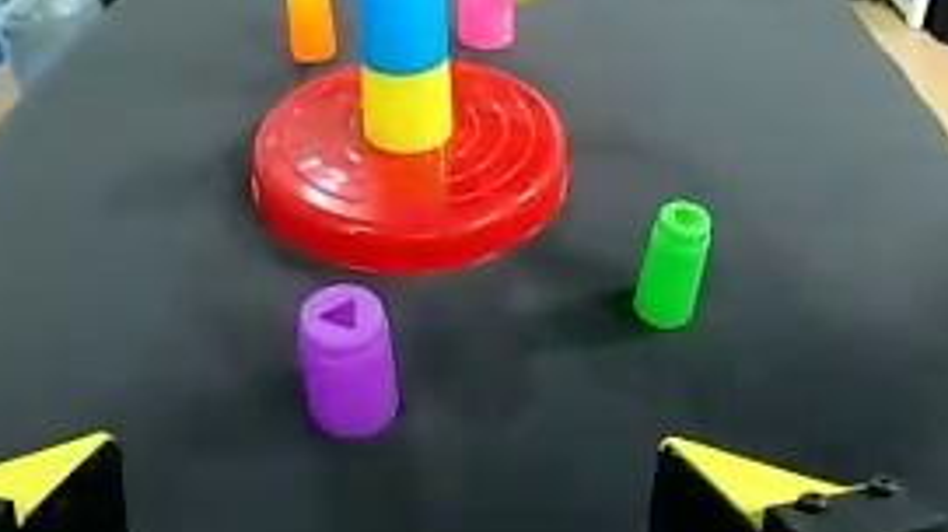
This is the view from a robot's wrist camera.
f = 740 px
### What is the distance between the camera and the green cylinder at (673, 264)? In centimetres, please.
28.8 centimetres.

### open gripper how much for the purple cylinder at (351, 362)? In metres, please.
0.035 metres.

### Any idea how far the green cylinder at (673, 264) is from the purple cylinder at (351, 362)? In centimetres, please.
13.9 centimetres.

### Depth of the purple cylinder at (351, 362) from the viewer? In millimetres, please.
254 millimetres.

